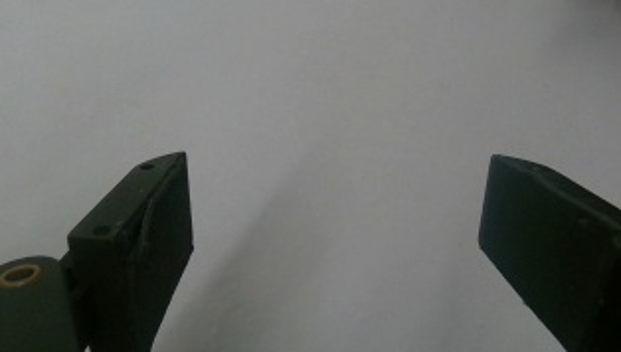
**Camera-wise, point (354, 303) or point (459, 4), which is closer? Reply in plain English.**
Closer: point (354, 303)

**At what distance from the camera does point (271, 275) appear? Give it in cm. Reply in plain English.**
14.5 centimetres, roughly.

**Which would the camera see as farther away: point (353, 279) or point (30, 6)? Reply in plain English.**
That's point (30, 6).

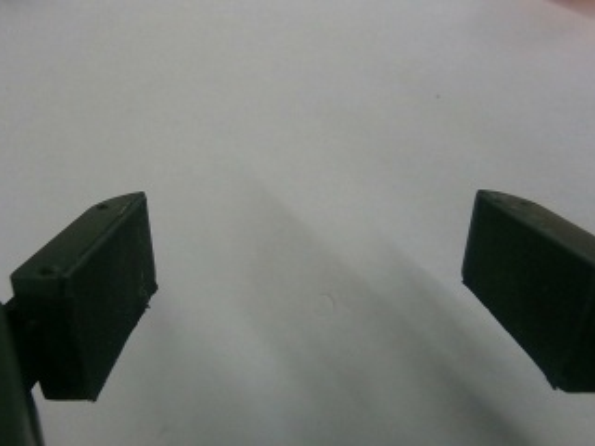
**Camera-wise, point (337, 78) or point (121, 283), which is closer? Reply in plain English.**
Closer: point (121, 283)

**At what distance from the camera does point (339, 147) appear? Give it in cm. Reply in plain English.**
15.4 centimetres, roughly.

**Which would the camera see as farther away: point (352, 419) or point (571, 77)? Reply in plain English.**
That's point (571, 77).

